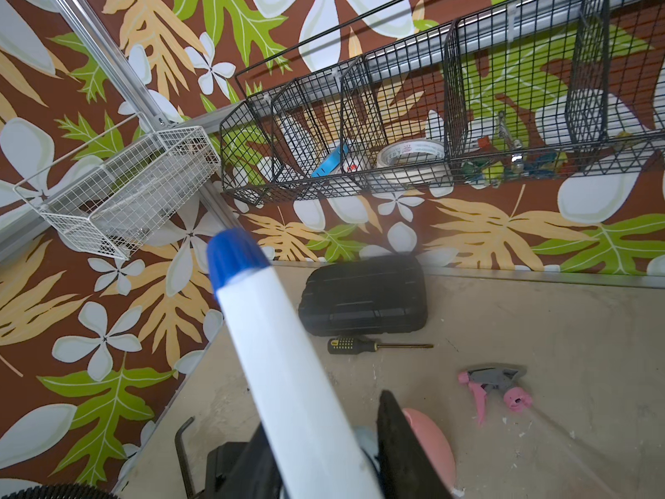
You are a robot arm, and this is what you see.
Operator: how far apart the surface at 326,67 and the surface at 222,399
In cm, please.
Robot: Roughly 59.3 cm.
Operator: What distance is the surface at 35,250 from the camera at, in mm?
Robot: The depth is 470 mm.
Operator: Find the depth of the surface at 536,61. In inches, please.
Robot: About 12.9 in.
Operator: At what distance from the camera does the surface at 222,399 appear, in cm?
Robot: Roughly 57.0 cm.
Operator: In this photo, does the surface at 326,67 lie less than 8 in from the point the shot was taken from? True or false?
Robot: false
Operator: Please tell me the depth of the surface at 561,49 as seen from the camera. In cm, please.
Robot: Depth: 31.4 cm.
